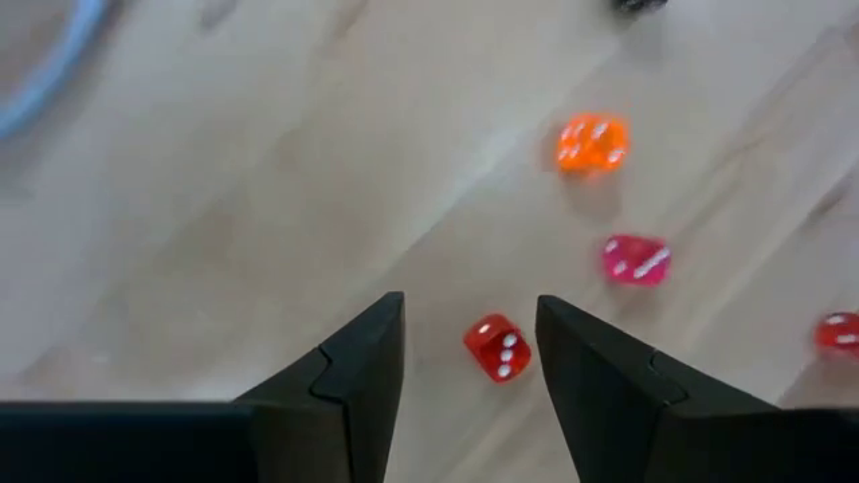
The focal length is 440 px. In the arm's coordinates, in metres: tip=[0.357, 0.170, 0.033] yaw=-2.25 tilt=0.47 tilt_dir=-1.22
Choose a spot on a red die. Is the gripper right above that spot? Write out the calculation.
Red die: pixel (497, 348)
Going straight down, the gripper lands at: (452, 313)
Offset right in the image: about 0.010 m
Offset up in the image: about -0.010 m
Image right, in the arm's axes = (cos(yaw), sin(yaw)) = (cos(-2.25), sin(-2.25)) = (-0.628, -0.778)
Image up, in the arm's axes = (-sin(yaw), cos(yaw)) = (0.778, -0.628)
Move = offset right * image right + offset up * image up = 0.010 * (-0.628, -0.778) + (-0.010) * (0.778, -0.628) = (-0.014, -0.002) m
New position = tip + move = (0.357, 0.170) + (-0.014, -0.002) = (0.343, 0.168) m
Length of the move = sqrt((-0.014)^2 + (-0.002)^2) = 0.014 m
Lined up (within 0.02 m)? 0.014 < 0.02, so yes
